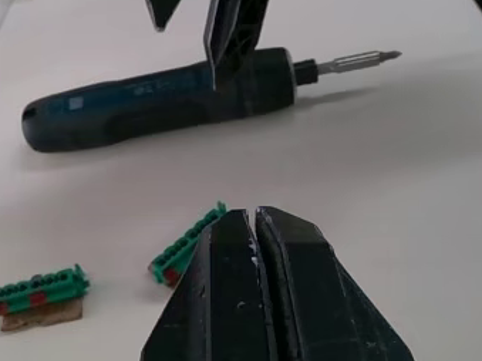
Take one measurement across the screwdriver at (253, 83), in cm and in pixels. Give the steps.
Real span ≈ 24.0 cm
Edge pixels: (23, 131), (400, 53)
Apparent span = √((400 − 23)² + (131 − 53)²) = 385 px
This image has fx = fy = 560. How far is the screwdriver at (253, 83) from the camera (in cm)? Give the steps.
Distance from the camera = focal length × real span ÷ apparent span = 560 × 24.0 ÷ 385 = 34.9 cm
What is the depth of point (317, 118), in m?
0.342
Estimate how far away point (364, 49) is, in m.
0.382
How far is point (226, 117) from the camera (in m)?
0.336
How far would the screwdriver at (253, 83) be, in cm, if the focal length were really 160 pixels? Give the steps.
Distance from the camera = focal length × real span ÷ apparent span = 160 × 24.0 ÷ 385 = 10.0 cm
